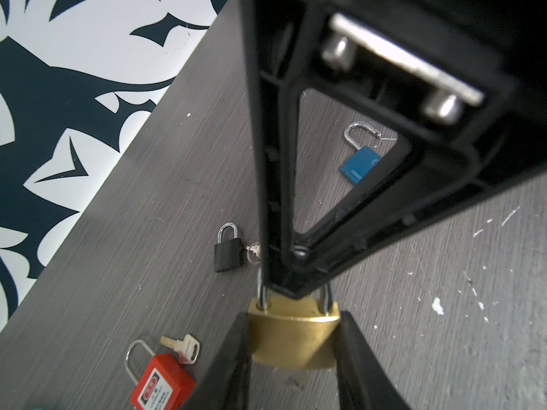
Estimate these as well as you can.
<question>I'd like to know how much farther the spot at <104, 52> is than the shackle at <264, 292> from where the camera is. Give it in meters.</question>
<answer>0.335 m</answer>
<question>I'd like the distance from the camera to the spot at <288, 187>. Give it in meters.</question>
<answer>0.059 m</answer>
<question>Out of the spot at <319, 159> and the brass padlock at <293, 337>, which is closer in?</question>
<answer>the brass padlock at <293, 337></answer>
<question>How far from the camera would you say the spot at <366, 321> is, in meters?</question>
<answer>0.188 m</answer>
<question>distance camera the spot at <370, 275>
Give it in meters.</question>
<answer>0.199 m</answer>
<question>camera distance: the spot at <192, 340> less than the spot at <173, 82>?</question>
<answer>yes</answer>
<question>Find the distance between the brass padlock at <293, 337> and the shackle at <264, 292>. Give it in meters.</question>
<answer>0.019 m</answer>
